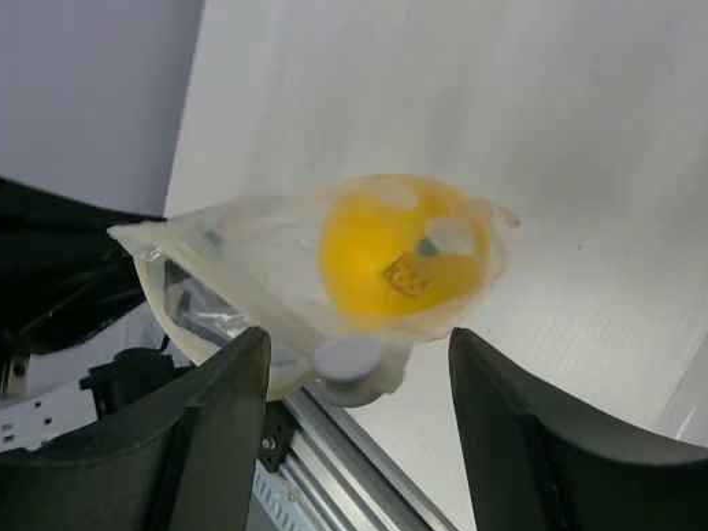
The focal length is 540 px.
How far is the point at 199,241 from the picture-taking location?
19.1cm

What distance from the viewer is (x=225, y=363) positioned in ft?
0.37

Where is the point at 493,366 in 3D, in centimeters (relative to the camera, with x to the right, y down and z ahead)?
(2.9, 2.1, 11.0)

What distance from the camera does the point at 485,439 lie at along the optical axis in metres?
0.11

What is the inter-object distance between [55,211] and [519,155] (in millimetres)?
251

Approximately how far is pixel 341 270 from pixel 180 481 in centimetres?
10.6

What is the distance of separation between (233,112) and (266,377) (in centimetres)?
47.4

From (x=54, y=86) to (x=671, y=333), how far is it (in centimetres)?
65.8

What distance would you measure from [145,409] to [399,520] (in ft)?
1.22

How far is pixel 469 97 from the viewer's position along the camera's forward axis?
35.0cm

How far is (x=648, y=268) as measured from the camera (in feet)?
0.90

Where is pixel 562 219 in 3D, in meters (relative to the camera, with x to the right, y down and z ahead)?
(0.120, -0.027, 0.307)

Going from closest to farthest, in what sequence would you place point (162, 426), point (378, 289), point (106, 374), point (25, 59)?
1. point (162, 426)
2. point (378, 289)
3. point (106, 374)
4. point (25, 59)

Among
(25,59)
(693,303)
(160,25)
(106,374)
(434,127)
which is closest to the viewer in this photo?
(693,303)

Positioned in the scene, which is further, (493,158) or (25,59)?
(25,59)

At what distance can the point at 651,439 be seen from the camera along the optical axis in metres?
0.07

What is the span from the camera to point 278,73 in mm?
504

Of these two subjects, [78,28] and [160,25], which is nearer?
[78,28]

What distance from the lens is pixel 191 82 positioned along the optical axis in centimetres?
63.5

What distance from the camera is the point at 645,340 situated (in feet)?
0.91

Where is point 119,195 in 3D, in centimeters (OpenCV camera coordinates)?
(-31.4, -9.5, 72.4)

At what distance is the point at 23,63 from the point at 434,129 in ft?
1.59

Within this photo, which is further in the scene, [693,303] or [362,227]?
[693,303]
